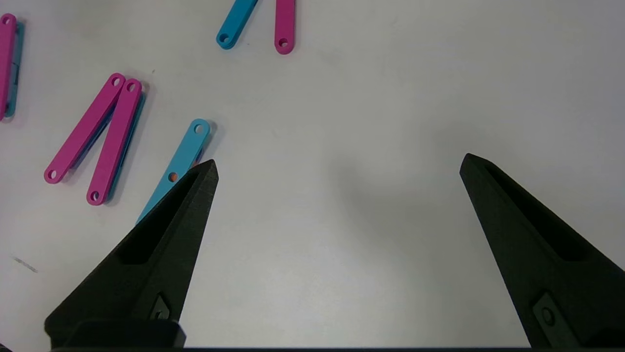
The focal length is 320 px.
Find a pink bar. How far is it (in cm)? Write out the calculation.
Location: (114, 145)
Edges: (94, 205), (135, 79)
Size in pixels = sqrt((135 - 94)**2 + (205 - 79)**2) = 133 px
Physical size ~ 12.8 cm
Distance from the camera = focal length * physical size / size in pixels = 320 * 12.8 / 133 = 30.8 cm
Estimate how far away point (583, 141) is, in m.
0.24
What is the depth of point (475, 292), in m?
0.24
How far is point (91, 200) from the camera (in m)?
0.30
